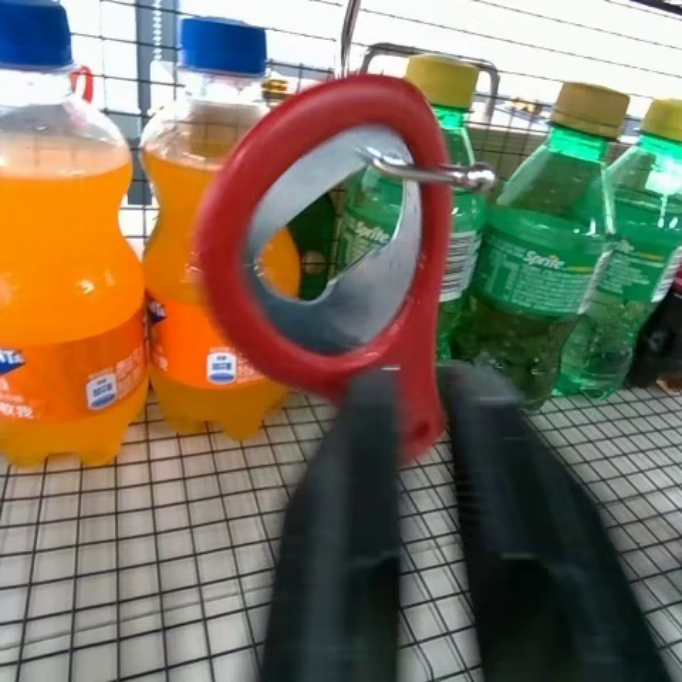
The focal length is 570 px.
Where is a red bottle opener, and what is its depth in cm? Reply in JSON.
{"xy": [301, 141], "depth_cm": 7.7}
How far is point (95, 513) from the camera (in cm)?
21.0
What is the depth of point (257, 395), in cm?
24.4
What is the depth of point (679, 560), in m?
0.24
